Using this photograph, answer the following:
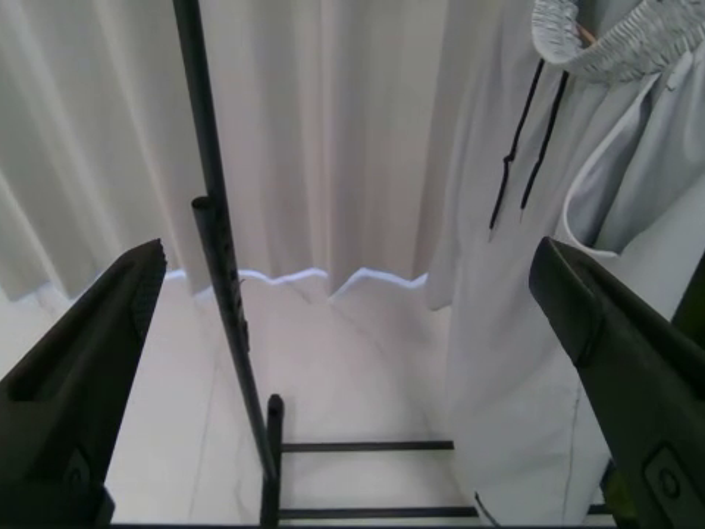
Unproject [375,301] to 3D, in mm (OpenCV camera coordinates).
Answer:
(65, 113, 1435)

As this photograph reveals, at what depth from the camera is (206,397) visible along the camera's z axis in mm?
1161

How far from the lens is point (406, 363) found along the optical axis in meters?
1.273

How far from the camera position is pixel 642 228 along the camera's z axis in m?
0.404

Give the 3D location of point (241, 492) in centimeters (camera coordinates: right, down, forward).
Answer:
(-23.9, 49.3, 99.8)

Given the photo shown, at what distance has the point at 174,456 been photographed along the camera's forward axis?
104.5 centimetres

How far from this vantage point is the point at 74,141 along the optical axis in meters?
1.079

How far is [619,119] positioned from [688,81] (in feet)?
0.179

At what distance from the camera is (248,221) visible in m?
1.296

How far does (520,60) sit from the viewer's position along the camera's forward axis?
467mm

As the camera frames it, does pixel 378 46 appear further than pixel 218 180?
Yes

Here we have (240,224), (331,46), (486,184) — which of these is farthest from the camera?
(240,224)

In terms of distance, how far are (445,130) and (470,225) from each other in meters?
0.575

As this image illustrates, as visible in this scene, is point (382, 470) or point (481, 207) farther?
point (382, 470)

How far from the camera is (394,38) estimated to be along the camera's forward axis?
0.995m

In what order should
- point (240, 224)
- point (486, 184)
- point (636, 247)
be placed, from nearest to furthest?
point (636, 247) → point (486, 184) → point (240, 224)

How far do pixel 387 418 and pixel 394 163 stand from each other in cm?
62.8

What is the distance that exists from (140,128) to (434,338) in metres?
0.928

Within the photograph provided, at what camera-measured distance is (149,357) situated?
1.232 meters

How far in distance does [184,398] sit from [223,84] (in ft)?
2.491

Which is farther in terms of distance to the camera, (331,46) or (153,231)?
(153,231)

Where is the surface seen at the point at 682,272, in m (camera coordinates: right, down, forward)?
(0.246, 0.006, 0.376)

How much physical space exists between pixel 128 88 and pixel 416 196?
73.8 cm
